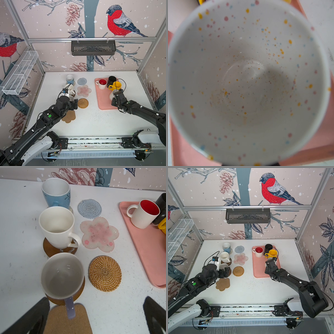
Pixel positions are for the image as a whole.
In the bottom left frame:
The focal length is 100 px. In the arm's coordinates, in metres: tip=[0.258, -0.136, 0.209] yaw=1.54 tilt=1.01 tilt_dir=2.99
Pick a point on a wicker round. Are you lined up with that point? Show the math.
Wicker round: pixel (105, 273)
Where the gripper would land if it went straight down: (81, 305)
Offset right in the image ≈ 0.071 m
Offset up in the image ≈ 0.082 m
Image right, in the arm's axes = (cos(yaw), sin(yaw)) = (cos(1.54), sin(1.54)) = (0.031, 1.000)
Image up, in the arm's axes = (-sin(yaw), cos(yaw)) = (-1.000, 0.031)
Move = offset right × image right + offset up × image up = 0.071 × (0.031, 1.000) + 0.082 × (-1.000, 0.031) = (-0.080, 0.074) m
Goal = tip + move = (0.258, -0.136) + (-0.080, 0.074) = (0.178, -0.062) m
Length of the move = √((-0.080)² + 0.074²) = 0.109 m
Lined up (within 0.02 m)? 0.109 ≥ 0.02, so no
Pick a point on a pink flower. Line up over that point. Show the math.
Pink flower: pixel (99, 233)
Where the gripper would land if it went straight down: (81, 305)
Offset right in the image ≈ 0.055 m
Offset up in the image ≈ 0.223 m
Image right, in the arm's axes = (cos(yaw), sin(yaw)) = (cos(1.54), sin(1.54)) = (0.031, 1.000)
Image up, in the arm's axes = (-sin(yaw), cos(yaw)) = (-1.000, 0.031)
Move = offset right × image right + offset up × image up = 0.055 × (0.031, 1.000) + 0.223 × (-1.000, 0.031) = (-0.221, 0.062) m
Goal = tip + move = (0.258, -0.136) + (-0.221, 0.062) = (0.037, -0.074) m
Length of the move = √((-0.221)² + 0.062²) = 0.230 m
Lined up to begin with (within 0.02 m)? 0.230 ≥ 0.02, so no
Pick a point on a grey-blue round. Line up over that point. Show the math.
Grey-blue round: pixel (89, 208)
Where the gripper would land if it went straight down: (81, 305)
Offset right in the image ≈ 0.013 m
Offset up in the image ≈ 0.343 m
Image right, in the arm's axes = (cos(yaw), sin(yaw)) = (cos(1.54), sin(1.54)) = (0.031, 1.000)
Image up, in the arm's axes = (-sin(yaw), cos(yaw)) = (-1.000, 0.031)
Move = offset right × image right + offset up × image up = 0.013 × (0.031, 1.000) + 0.343 × (-1.000, 0.031) = (-0.343, 0.024) m
Goal = tip + move = (0.258, -0.136) + (-0.343, 0.024) = (-0.085, -0.112) m
Length of the move = √((-0.343)² + 0.024²) = 0.344 m
Lined up to begin with (within 0.02 m)? 0.344 ≥ 0.02, so no
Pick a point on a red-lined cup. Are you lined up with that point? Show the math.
Red-lined cup: pixel (142, 216)
Where the gripper would land if it went straight down: (81, 305)
Offset right in the image ≈ 0.211 m
Offset up in the image ≈ 0.276 m
Image right, in the arm's axes = (cos(yaw), sin(yaw)) = (cos(1.54), sin(1.54)) = (0.031, 1.000)
Image up, in the arm's axes = (-sin(yaw), cos(yaw)) = (-1.000, 0.031)
Move = offset right × image right + offset up × image up = 0.211 × (0.031, 1.000) + 0.276 × (-1.000, 0.031) = (-0.269, 0.220) m
Goal = tip + move = (0.258, -0.136) + (-0.269, 0.220) = (-0.011, 0.084) m
Length of the move = √((-0.269)² + 0.220²) = 0.348 m
Lined up (within 0.02 m)? 0.348 ≥ 0.02, so no
